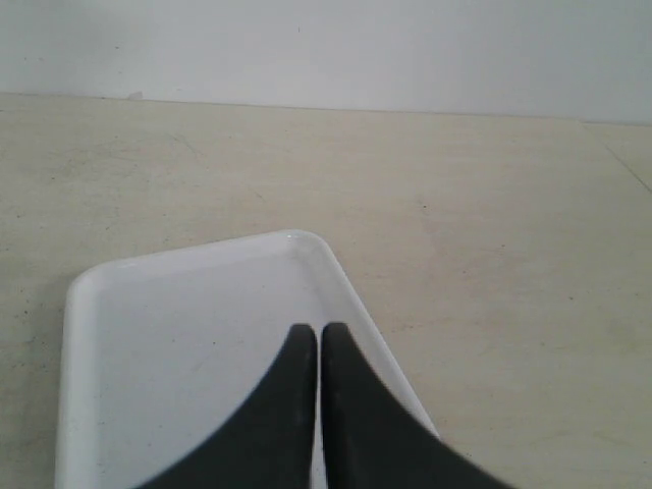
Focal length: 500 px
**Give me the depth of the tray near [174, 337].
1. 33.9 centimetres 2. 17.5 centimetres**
1. 33.9 centimetres

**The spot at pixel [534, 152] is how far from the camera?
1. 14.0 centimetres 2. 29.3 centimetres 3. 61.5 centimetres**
3. 61.5 centimetres

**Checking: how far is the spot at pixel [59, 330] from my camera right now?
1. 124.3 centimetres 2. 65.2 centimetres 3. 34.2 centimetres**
3. 34.2 centimetres

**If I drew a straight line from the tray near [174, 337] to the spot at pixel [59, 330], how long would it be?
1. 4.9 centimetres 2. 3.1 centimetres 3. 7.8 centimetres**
3. 7.8 centimetres

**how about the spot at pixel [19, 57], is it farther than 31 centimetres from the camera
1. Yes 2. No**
1. Yes

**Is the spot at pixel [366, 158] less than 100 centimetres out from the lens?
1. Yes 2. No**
1. Yes

